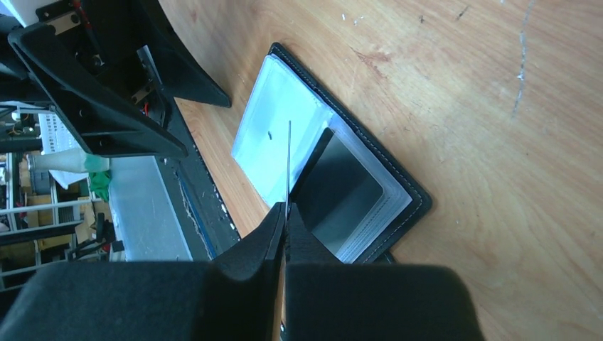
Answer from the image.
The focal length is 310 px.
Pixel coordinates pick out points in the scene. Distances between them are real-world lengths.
Q1. what is distance between the point at [557, 240] and the point at [375, 71]
Use a full sentence.
A1. A straight line from the point at [557, 240] to the point at [375, 71] would be 11.0 cm long.

Q2. I want to know how far the point at [575, 159] is from the camera. Use a full sentence.
A2. The range from the camera to the point at [575, 159] is 10.5 cm.

Q3. Depth estimate for the point at [433, 133], please. Use a full sentence.
A3. The point at [433, 133] lies at roughly 14.3 cm from the camera.

Q4. What depth would a depth sensor at the camera report for the point at [579, 131]? Use a full sentence.
A4. The distance between the lens and the point at [579, 131] is 10.4 cm.

